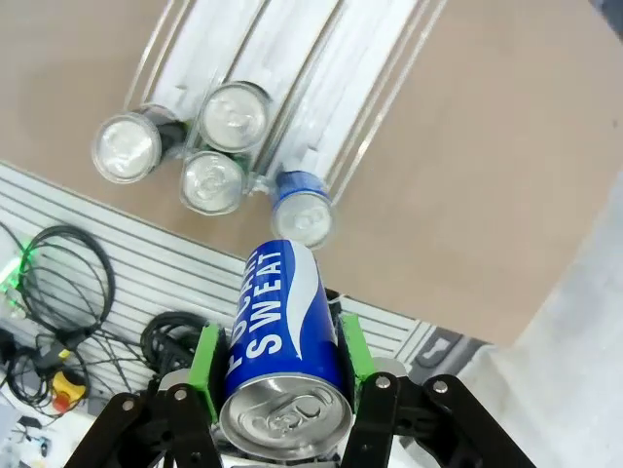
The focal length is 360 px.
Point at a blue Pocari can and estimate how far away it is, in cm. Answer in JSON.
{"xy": [286, 409], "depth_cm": 11.2}
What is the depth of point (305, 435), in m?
0.117
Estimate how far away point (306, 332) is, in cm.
13.1
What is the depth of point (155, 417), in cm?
8.9
